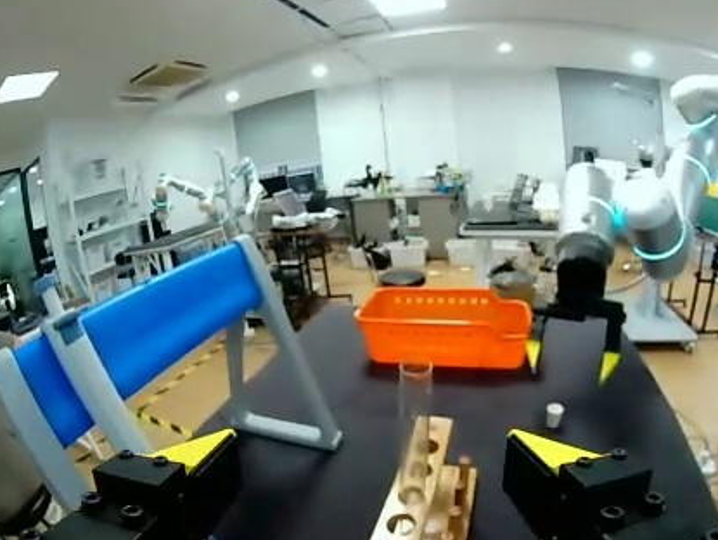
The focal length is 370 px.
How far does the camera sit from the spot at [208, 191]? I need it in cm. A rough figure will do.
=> about 273 cm
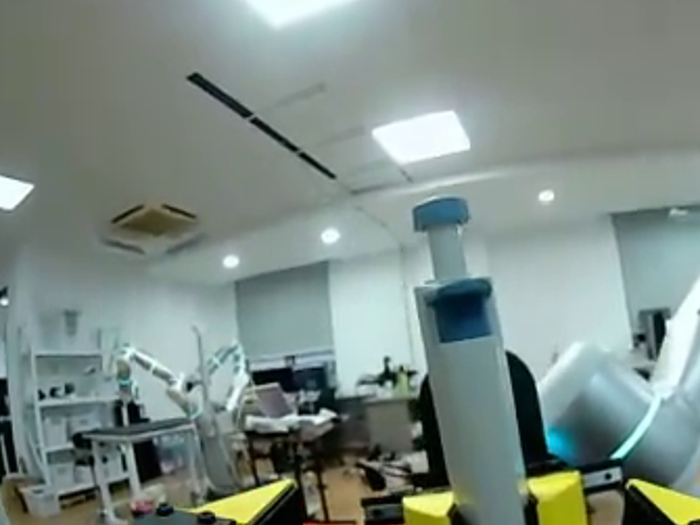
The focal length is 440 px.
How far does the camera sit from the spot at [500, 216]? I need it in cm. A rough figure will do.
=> about 469 cm
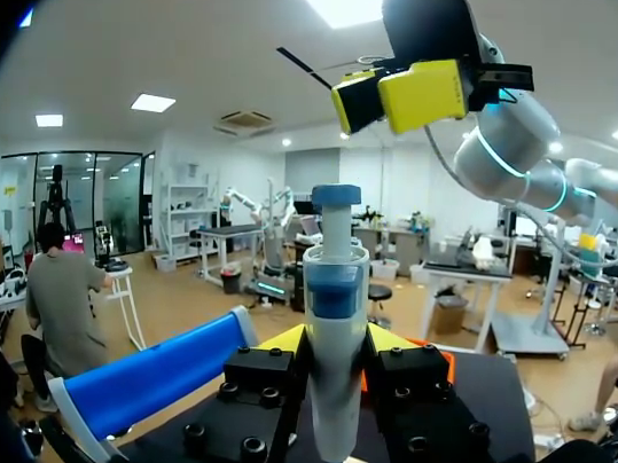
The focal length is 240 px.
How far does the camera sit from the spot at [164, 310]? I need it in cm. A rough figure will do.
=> about 230 cm
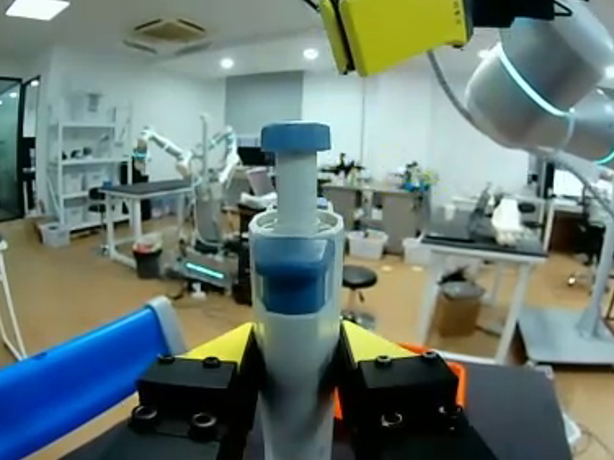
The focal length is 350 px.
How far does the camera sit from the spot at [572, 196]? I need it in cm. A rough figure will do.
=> about 395 cm
